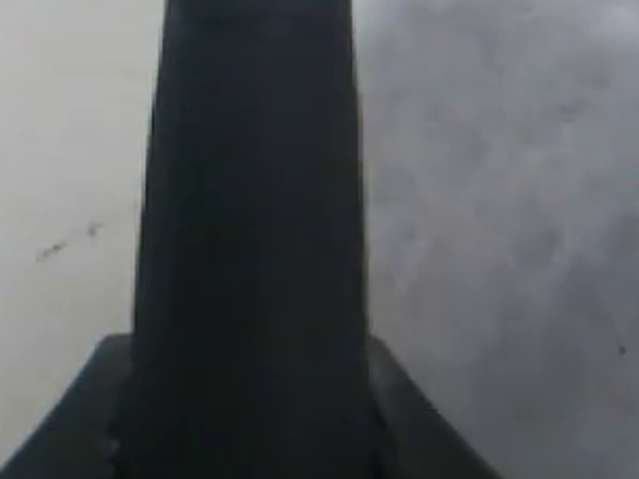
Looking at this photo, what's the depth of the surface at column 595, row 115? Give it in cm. 23.5 centimeters from the camera.
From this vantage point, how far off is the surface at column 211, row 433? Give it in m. Roughly 0.083 meters from the viewpoint.
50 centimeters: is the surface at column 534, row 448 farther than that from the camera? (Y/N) N
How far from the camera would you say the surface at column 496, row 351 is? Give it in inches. Estimated at 9.2 inches.
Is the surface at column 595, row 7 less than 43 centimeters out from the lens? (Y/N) Y
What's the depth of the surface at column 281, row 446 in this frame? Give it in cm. I'd say 8.3 centimeters.
